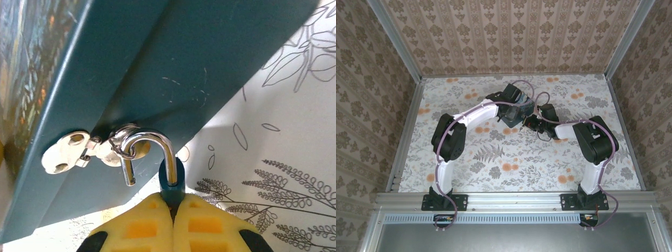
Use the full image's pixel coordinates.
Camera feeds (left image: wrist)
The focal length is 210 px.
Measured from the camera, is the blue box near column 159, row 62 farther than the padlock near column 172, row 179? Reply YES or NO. NO
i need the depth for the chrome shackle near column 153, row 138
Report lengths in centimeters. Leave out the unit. 7.3
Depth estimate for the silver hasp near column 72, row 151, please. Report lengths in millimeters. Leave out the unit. 66
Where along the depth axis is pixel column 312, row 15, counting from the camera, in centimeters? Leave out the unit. 7.6
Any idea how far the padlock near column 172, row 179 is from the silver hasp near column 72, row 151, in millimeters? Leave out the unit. 38
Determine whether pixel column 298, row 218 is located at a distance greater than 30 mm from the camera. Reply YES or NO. YES
